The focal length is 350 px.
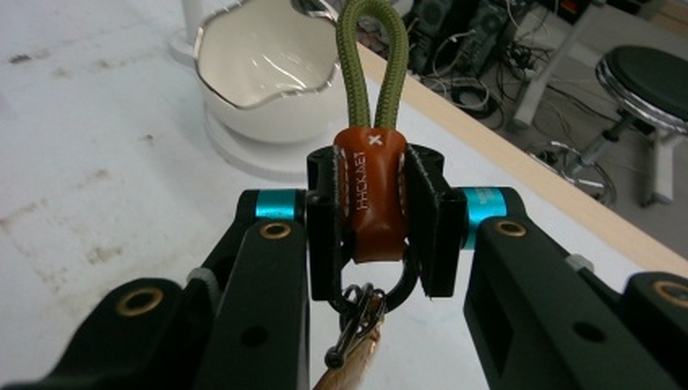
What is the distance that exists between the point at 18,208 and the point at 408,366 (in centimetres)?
30.4

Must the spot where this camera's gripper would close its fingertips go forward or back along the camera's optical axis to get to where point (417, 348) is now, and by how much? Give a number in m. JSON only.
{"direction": "forward", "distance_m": 0.140}

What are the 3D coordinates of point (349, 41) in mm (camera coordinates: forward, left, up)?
(130, -2, 56)

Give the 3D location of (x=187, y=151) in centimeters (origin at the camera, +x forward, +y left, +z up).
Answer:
(31.5, 14.0, 3.8)

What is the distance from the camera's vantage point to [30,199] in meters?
0.264

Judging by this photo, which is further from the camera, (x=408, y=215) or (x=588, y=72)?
(x=588, y=72)

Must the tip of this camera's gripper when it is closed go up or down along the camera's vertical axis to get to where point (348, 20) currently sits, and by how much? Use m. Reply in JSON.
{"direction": "up", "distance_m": 0.071}

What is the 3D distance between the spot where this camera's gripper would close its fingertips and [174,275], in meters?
0.193

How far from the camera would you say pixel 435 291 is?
0.094 m

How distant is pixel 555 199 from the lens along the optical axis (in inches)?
15.45

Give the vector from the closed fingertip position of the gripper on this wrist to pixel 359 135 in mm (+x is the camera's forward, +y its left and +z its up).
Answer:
(4, 4, 26)

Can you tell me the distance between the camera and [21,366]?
203 mm

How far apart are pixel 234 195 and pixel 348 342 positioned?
0.218 m

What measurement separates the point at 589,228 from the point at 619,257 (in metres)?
0.044

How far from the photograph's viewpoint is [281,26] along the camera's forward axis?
31.5cm

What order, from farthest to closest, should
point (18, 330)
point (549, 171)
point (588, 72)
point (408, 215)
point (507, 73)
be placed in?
point (588, 72)
point (507, 73)
point (549, 171)
point (18, 330)
point (408, 215)

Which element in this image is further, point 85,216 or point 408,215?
point 85,216

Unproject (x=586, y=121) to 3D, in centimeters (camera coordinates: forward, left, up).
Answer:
(167.6, -116.4, 35.1)

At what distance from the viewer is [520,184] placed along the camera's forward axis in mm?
374

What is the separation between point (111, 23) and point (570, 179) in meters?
1.326

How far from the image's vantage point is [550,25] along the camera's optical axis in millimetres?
1956

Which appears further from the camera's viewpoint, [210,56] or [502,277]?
[210,56]

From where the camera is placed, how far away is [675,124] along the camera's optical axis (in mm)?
824

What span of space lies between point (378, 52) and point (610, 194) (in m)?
1.101

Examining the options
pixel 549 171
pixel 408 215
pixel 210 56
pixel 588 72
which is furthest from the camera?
pixel 588 72

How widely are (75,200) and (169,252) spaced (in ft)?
0.288

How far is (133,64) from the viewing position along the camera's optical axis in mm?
373
